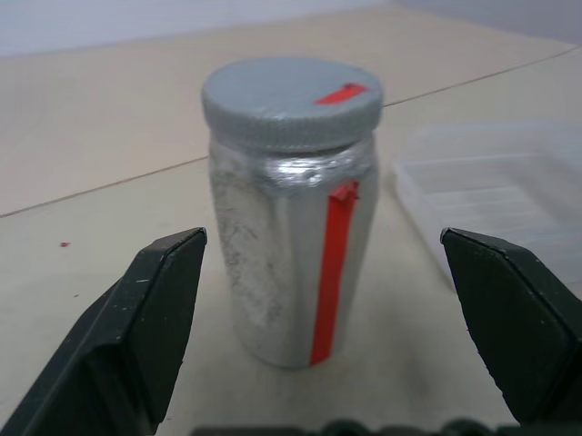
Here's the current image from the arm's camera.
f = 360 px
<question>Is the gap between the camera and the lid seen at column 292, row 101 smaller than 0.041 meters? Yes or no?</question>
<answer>No</answer>
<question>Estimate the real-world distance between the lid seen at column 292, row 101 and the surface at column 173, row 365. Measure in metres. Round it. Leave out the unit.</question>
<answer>0.07</answer>
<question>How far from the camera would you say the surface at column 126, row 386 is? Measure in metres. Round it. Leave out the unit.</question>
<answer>0.06</answer>
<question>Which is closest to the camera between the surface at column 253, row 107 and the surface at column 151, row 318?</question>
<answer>surface at column 151, row 318</answer>
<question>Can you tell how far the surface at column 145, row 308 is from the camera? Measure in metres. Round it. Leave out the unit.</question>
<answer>0.06</answer>
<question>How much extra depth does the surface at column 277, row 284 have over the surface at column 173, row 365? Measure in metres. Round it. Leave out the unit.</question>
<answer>0.04</answer>
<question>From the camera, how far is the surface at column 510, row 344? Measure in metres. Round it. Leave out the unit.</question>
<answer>0.07</answer>
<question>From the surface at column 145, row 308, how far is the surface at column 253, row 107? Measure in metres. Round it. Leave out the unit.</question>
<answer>0.05</answer>
